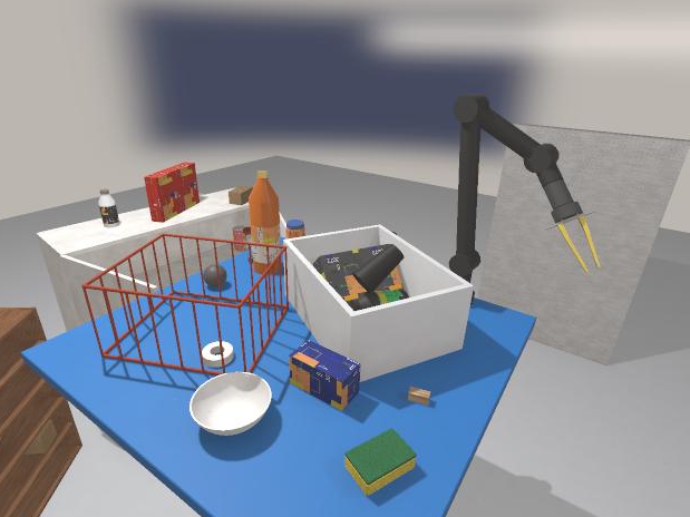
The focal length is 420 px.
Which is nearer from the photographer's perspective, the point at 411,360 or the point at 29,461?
the point at 411,360

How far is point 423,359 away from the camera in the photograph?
93.4cm

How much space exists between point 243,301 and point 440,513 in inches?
19.07

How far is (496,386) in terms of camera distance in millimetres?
874

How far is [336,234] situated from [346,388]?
19.20 inches

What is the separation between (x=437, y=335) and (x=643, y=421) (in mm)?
1748

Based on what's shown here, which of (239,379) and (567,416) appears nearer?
(239,379)

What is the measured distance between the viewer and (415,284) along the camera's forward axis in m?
1.092

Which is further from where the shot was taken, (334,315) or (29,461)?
(29,461)

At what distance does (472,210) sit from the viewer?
41.59 inches

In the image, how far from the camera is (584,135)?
6.726 ft

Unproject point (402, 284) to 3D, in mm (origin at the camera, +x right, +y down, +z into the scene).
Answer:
(159, 72, 1147)

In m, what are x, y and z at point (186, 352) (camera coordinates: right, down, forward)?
(-0.358, 0.213, 0.940)

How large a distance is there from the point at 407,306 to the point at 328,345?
208 millimetres

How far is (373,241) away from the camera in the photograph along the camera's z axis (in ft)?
4.031

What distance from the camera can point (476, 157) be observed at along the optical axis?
3.320 feet

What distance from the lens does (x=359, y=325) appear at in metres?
0.806
